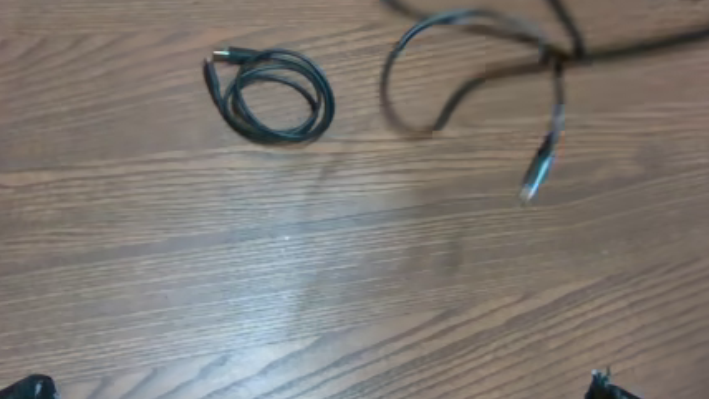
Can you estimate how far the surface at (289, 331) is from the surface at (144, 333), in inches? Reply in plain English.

The direct distance between the surface at (144, 333) and the surface at (289, 331) works out to 4.0 inches.

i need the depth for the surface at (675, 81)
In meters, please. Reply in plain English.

Seen from the camera, the surface at (675, 81) lies at a depth of 0.606 meters.

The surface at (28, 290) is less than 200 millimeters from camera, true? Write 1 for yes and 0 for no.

0

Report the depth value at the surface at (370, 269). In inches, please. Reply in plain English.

The distance between the lens and the surface at (370, 269) is 16.8 inches.

